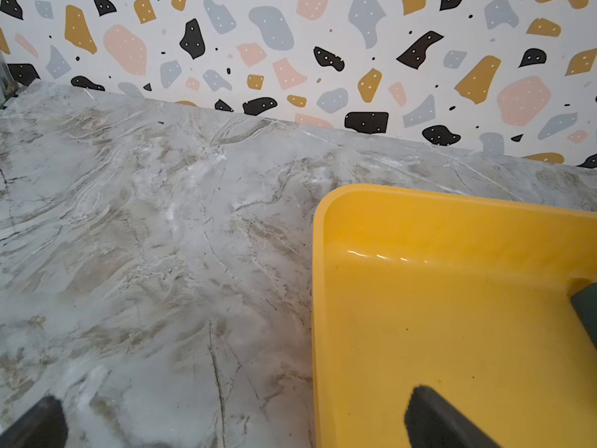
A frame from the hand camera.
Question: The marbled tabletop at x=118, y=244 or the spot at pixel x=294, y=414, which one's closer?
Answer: the spot at pixel x=294, y=414

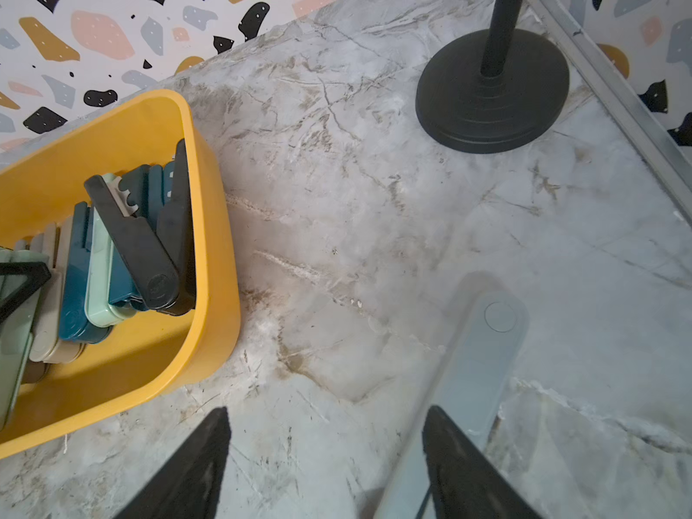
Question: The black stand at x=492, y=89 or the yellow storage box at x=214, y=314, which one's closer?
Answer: the yellow storage box

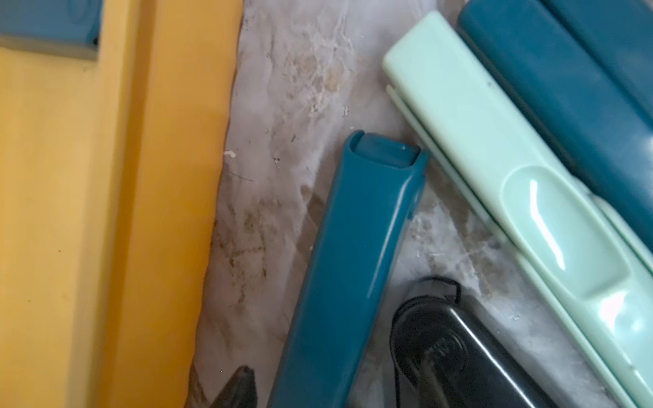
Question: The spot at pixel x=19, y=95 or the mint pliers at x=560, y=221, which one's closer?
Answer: the mint pliers at x=560, y=221

